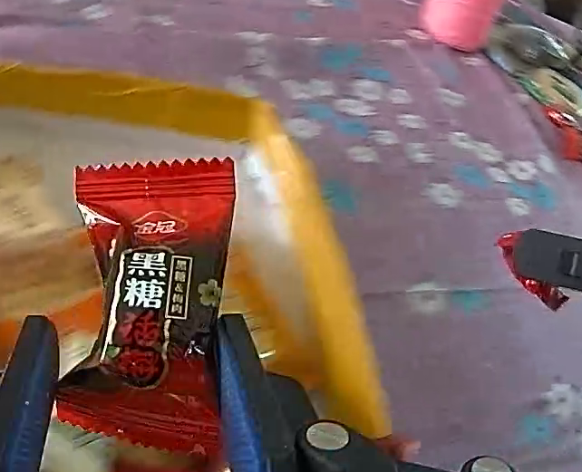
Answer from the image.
estimated depth of point (537, 450) - 222 mm
farther from camera (point (187, 258) vs point (274, 353)) - point (274, 353)
point (574, 234) depth value - 343 mm
nearer item, point (354, 402) vs point (311, 256) - point (354, 402)
range point (295, 466) to point (187, 258) - 54 mm
camera depth of point (295, 466) - 81 mm
